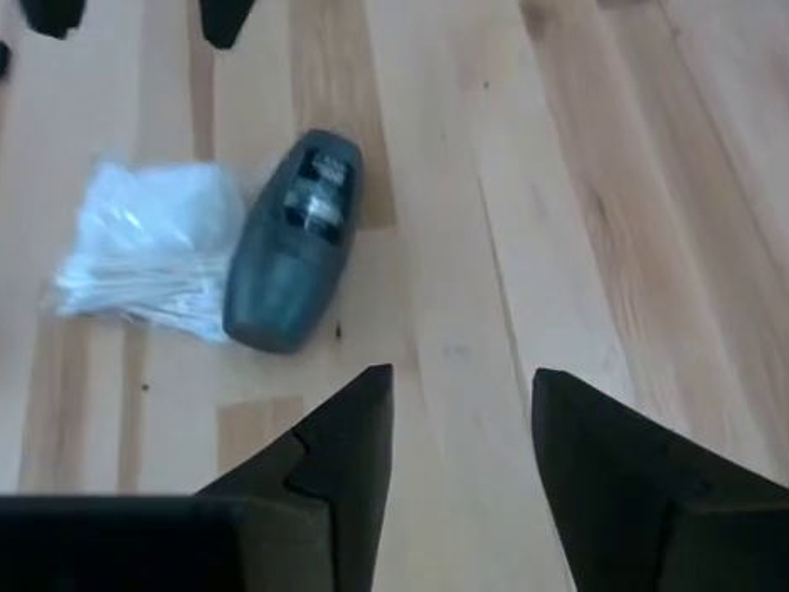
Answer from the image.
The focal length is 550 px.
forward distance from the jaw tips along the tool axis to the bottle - 4.5 in
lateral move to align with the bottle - 2.3 in left
